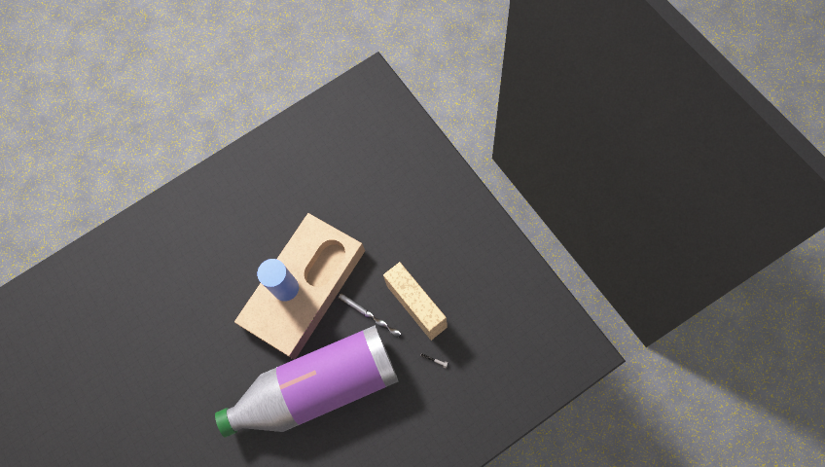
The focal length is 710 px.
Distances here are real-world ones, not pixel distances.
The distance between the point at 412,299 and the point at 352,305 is 4 inches.
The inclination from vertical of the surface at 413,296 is 90 deg.
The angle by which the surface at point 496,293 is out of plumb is 90 deg.
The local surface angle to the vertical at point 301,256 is 90 deg.
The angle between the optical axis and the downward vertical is 19 deg.
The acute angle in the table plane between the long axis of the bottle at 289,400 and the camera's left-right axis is 23 deg.
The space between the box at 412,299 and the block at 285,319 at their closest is 2 inches.
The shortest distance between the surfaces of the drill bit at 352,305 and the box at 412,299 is 1 inch.
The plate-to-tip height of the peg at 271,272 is 3 inches.
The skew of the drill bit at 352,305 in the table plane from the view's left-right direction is 34 deg.
